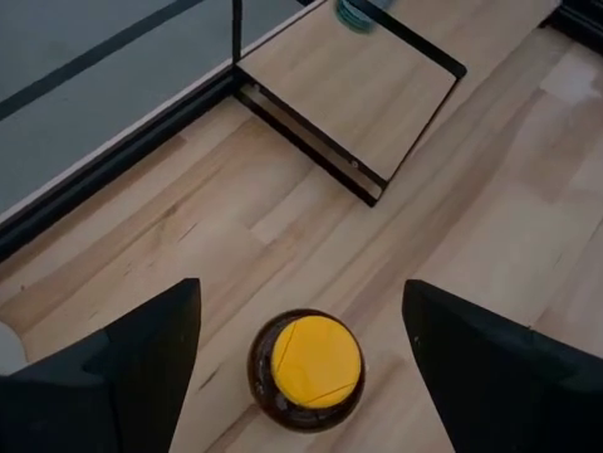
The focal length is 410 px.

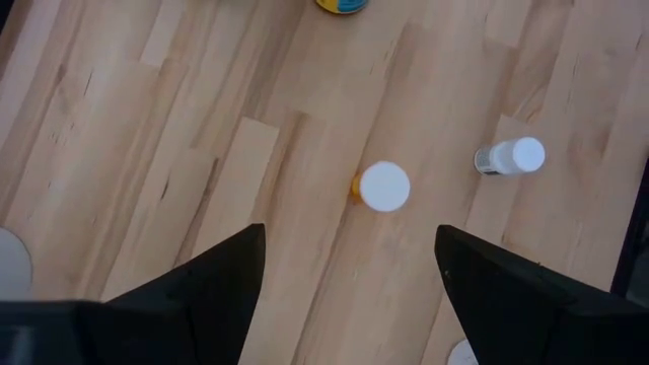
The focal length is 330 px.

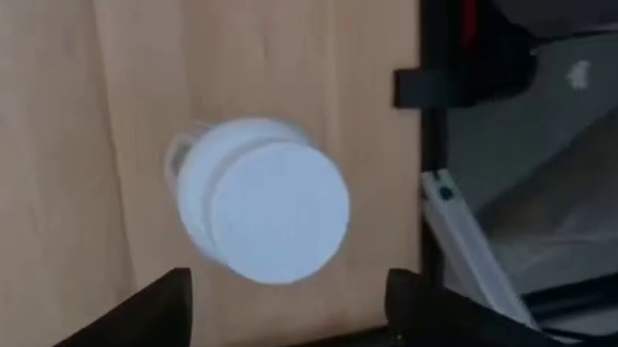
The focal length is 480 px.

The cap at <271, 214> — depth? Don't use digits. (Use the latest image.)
six inches
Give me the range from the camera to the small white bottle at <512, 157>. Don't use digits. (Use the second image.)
twelve inches
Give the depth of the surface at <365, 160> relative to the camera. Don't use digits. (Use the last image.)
thirteen inches
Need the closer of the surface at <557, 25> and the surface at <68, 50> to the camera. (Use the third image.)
the surface at <68, 50>
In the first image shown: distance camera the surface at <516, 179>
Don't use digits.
eighteen inches
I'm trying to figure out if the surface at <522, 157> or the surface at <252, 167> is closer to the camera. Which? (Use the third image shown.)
the surface at <252, 167>
